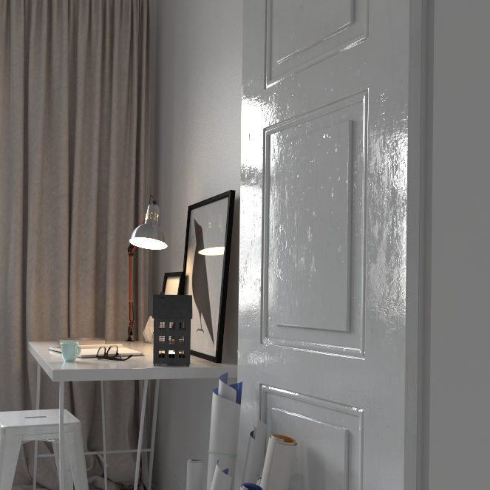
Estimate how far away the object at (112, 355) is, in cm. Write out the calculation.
Edge pixels: (96, 352), (132, 354)
Real size ≈ 13.1 cm
Size in pixels = √((132 − 96)² + (354 − 352)²) = 36 px
Focal length ≈ 660 px
Depth = focal length × real size / size in pixels = 660 × 13.1 / 36 = 240.2 cm
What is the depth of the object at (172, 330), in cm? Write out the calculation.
Edge pixels: (173, 295), (173, 365)
Real size ≈ 24.4 cm
Size in pixels = 365 − 295 = 70 px
Depth = focal length × real size / size in pixels = 660 × 24.4 / 70 = 230.1 cm
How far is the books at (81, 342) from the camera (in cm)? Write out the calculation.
Edge pixels: (58, 342), (105, 342)
Real size ≈ 21.6 cm
Size in pixels = 105 − 58 = 47 px
Depth = focal length × real size / size in pixels = 660 × 21.6 / 47 = 303.3 cm
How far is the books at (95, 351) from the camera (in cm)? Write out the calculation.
Edge pixels: (49, 350), (141, 351)
Real size ≈ 36.4 cm
Size in pixels = √((141 − 49)² + (351 − 350)²) = 92 px
Depth = focal length × real size / size in pixels = 660 × 36.4 / 92 = 261.1 cm
